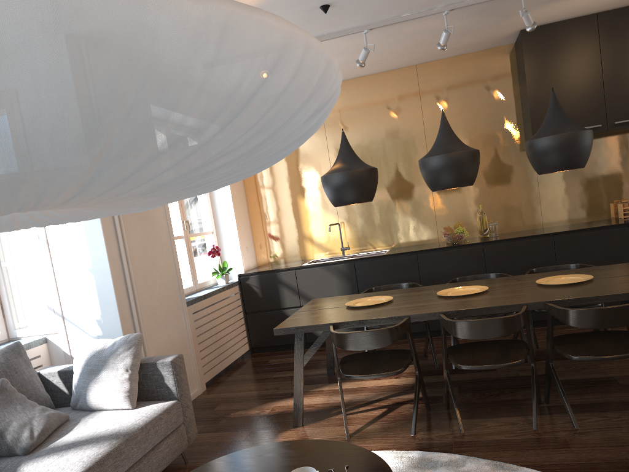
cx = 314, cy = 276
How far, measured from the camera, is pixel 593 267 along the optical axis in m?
4.05

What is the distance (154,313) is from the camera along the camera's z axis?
4192 mm

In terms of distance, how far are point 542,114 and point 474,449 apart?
11.6 feet

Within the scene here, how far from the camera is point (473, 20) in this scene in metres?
4.59

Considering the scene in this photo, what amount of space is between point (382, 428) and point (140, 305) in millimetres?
1964

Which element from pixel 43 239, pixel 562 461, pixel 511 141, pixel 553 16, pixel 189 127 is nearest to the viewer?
pixel 189 127

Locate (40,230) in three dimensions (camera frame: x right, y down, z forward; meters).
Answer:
(-1.92, -0.32, 3.80)

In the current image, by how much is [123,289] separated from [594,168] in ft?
15.3

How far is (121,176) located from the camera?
2.70 ft

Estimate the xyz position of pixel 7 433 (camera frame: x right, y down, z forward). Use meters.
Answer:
(-1.53, 0.78, 2.70)

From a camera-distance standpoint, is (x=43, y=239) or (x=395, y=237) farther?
(x=395, y=237)

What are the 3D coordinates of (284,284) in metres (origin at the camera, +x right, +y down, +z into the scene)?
(-0.31, 0.08, 5.71)

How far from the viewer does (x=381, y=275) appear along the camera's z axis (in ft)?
17.9

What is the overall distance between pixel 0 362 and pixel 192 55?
311 centimetres

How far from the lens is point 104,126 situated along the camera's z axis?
673 mm

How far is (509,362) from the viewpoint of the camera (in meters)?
3.06

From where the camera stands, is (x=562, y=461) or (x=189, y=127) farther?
(x=562, y=461)

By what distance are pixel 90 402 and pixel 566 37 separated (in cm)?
498

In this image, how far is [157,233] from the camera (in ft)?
14.4

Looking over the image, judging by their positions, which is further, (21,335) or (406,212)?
(406,212)

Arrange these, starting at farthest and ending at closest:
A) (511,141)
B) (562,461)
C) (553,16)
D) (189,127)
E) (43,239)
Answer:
(511,141) > (553,16) > (43,239) > (562,461) > (189,127)

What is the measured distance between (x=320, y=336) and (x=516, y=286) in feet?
4.64

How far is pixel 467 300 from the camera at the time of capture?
3.55 metres
